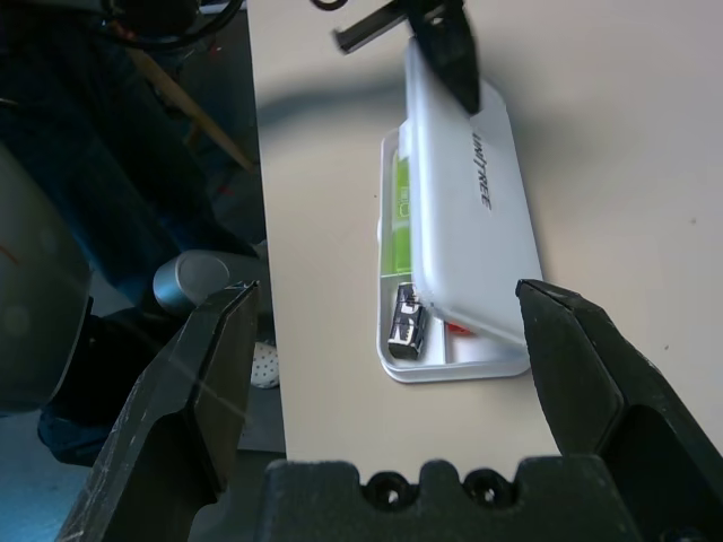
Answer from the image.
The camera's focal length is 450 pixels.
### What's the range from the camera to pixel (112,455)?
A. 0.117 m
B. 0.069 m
B. 0.069 m

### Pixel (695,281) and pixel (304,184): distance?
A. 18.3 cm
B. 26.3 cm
B. 26.3 cm

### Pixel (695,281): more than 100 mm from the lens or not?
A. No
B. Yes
B. Yes

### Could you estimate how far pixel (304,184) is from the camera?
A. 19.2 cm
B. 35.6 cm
B. 35.6 cm

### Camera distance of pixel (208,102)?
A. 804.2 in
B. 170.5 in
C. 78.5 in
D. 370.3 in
C. 78.5 in

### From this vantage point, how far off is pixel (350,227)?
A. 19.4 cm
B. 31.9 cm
B. 31.9 cm

